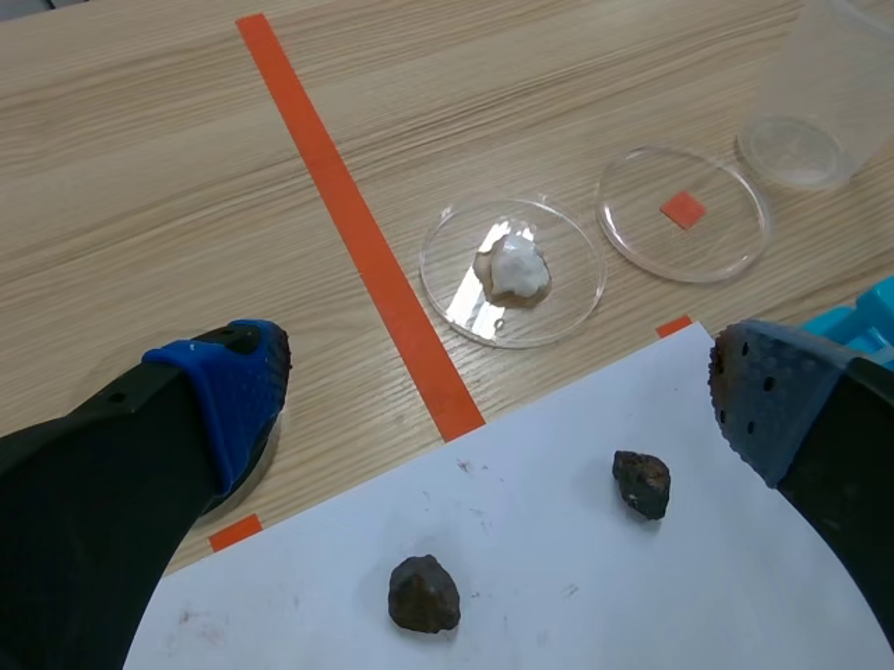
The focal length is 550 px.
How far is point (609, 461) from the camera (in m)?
0.23
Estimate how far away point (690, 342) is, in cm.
26.2
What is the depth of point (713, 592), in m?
0.21
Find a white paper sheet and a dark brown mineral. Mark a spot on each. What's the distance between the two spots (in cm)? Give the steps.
White paper sheet: at (569, 582), depth ≈ 21.2 cm
Dark brown mineral: at (423, 596), depth ≈ 19.0 cm
Difference in the image plane ≈ 5.5 cm
Depth difference = 21.2 - 19.0 = 2.2 cm
Straight-line distance = sqrt(difference in the image plane^2 + depth difference^2) = sqrt(5.5^2 + 2.2^2) = 5.9 cm
